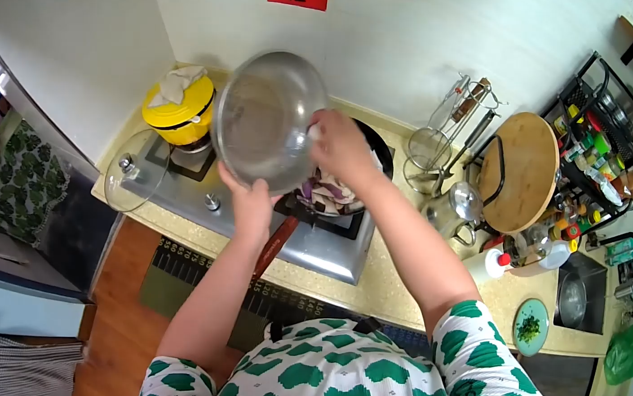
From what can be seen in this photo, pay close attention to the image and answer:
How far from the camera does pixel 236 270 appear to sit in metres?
0.368

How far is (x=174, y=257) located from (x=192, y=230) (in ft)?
3.019

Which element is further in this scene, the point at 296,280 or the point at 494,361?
the point at 296,280

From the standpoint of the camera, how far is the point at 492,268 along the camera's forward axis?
0.583 meters

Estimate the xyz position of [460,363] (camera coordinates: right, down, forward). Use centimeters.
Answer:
(16.4, 18.3, 24.0)

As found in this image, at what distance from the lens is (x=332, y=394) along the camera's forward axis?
8.93 inches

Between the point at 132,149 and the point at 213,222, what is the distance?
38.7 cm

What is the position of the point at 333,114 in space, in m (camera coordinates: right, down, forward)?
(0.028, -0.132, 0.427)

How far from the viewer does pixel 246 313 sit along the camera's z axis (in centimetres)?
141.8

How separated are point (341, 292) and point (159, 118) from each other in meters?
0.643

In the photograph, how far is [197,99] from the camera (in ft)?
2.114

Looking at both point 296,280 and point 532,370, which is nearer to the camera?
point 296,280

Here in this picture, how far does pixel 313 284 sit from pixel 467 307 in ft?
1.414

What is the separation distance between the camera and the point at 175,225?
709 millimetres

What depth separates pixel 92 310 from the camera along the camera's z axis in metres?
1.162

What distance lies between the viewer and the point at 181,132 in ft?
2.113

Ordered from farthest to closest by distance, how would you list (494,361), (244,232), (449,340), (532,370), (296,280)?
1. (532,370)
2. (296,280)
3. (244,232)
4. (449,340)
5. (494,361)

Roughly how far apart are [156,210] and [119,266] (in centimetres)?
109.1

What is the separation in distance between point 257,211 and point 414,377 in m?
0.308

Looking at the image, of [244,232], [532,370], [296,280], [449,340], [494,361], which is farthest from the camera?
[532,370]

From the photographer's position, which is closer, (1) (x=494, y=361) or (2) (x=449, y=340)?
(1) (x=494, y=361)

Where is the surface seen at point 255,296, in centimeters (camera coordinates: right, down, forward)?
(-32.9, 53.9, 142.9)

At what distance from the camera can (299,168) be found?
1.844ft
